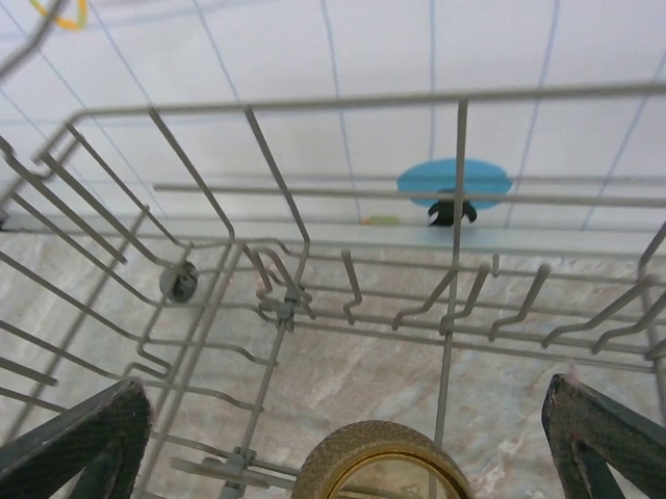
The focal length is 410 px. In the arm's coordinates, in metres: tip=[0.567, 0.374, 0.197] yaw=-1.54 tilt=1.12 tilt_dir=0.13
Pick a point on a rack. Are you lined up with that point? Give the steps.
Rack: at (313, 106)
Going straight down, the gripper lands at: (372, 437)
Gap right in the image ≈ -0.035 m
Gap up in the image ≈ 0.227 m
Image right, in the arm's axes = (cos(yaw), sin(yaw)) = (cos(-1.54), sin(-1.54)) = (0.031, -1.000)
Image up, in the arm's axes = (-sin(yaw), cos(yaw)) = (1.000, 0.031)
Move = gap right · image right + gap up · image up = -0.035 · (0.031, -1.000) + 0.227 · (1.000, 0.031) = (0.226, 0.042) m
New position = tip + move = (0.567, 0.374) + (0.226, 0.042) = (0.793, 0.416) m
Length of the move = √(0.226² + 0.042²) = 0.230 m
Lined up (within 0.02 m)? 0.230 ≥ 0.02, so no
